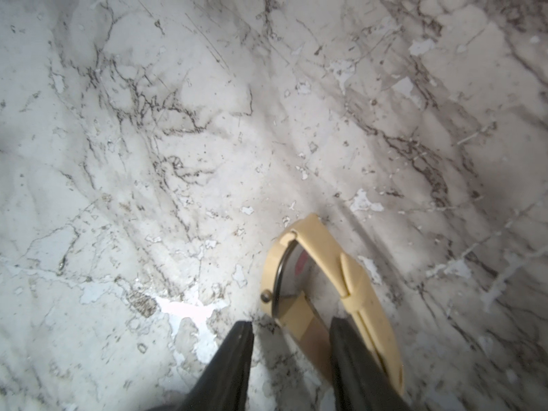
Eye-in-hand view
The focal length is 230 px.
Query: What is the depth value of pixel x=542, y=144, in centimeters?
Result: Maybe 10.0 cm.
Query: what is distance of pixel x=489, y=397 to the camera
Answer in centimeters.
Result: Somewhere near 9.0 cm.
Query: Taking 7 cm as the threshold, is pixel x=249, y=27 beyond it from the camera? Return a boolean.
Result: true
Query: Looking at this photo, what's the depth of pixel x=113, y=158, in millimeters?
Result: Looks like 135 mm.
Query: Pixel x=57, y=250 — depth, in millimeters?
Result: It's roughly 132 mm from the lens.
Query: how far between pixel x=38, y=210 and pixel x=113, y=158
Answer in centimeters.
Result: ~5.1 cm
